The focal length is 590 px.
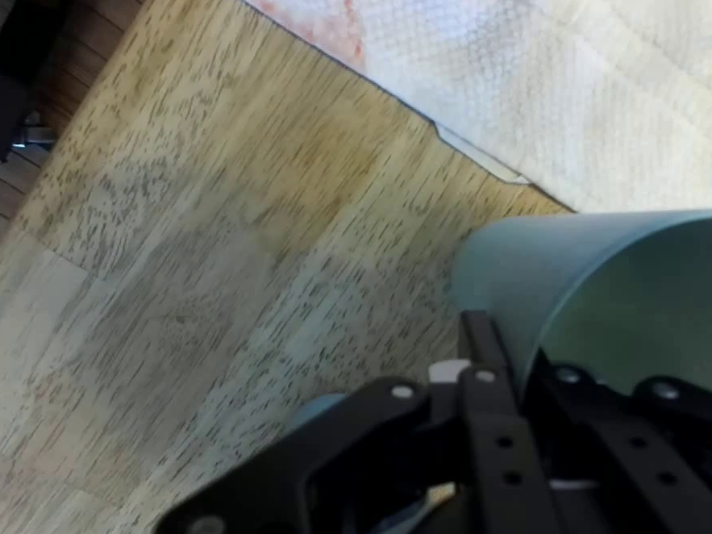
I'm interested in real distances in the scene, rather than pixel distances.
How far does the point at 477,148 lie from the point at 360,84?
58 millimetres

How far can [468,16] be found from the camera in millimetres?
245

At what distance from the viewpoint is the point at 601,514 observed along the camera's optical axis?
0.286ft

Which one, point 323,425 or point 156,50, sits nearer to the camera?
point 323,425

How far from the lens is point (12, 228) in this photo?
0.850 feet

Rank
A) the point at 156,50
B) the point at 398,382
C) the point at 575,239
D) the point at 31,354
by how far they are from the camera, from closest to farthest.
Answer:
the point at 398,382, the point at 575,239, the point at 156,50, the point at 31,354

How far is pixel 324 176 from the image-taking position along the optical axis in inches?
10.25

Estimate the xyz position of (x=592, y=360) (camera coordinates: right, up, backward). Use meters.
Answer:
(0.091, -0.036, -0.223)

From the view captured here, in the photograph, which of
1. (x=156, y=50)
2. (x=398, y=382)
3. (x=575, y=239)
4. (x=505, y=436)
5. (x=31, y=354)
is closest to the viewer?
(x=505, y=436)

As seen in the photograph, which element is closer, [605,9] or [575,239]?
[575,239]

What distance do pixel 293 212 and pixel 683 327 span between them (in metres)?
0.161

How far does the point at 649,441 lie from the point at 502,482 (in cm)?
2.8

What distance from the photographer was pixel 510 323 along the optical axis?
0.495 feet

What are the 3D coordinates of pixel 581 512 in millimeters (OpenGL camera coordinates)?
(34, -37, -88)

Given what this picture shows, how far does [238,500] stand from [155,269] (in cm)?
19.2

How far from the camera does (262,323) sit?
27.8 cm

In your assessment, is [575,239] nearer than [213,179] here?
Yes

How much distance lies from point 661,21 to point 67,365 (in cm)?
30.5

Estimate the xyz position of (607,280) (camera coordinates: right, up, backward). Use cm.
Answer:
(9.4, -0.5, -21.5)

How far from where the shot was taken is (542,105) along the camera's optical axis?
0.848 feet

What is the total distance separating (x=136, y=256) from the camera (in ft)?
0.862

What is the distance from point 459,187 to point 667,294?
0.345ft

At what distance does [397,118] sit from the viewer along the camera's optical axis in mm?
256
